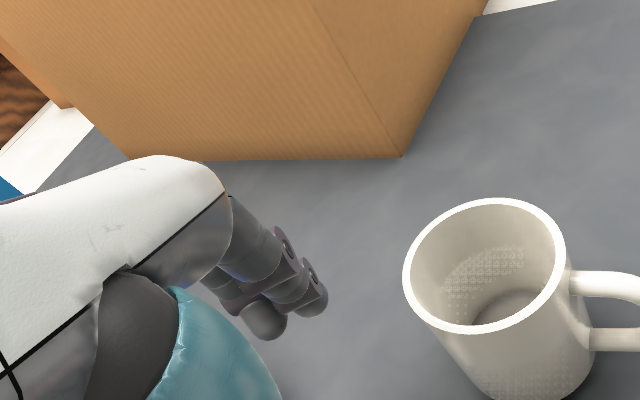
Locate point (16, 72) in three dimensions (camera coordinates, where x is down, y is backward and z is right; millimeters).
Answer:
(-312, -1299, -743)

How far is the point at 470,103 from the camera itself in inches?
18.57

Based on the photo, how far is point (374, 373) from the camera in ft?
1.122

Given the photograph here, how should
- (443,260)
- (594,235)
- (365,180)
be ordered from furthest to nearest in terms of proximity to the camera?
(365,180) > (594,235) > (443,260)

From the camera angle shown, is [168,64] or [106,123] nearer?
[168,64]

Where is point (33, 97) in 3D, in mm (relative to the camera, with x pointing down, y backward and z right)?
(-257, -1330, -718)

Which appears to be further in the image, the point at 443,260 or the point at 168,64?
the point at 168,64

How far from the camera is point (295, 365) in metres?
0.379

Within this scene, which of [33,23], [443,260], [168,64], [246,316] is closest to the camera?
[246,316]

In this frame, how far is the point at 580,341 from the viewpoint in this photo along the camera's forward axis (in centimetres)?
25.1

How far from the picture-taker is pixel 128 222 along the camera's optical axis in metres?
0.104

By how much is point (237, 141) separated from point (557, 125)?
1.072 ft

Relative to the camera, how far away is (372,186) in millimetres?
465

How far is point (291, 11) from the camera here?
0.391m

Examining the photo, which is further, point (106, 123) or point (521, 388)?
point (106, 123)

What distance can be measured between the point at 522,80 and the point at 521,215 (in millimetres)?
238

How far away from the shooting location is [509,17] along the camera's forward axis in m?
0.529

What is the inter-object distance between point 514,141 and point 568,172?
0.186ft

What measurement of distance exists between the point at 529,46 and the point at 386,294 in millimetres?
272

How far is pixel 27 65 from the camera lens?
44.30 inches

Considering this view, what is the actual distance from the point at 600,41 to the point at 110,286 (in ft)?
1.514

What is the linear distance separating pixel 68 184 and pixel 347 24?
0.332 m

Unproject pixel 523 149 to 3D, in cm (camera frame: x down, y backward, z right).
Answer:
(-3.8, -40.3, 15.5)
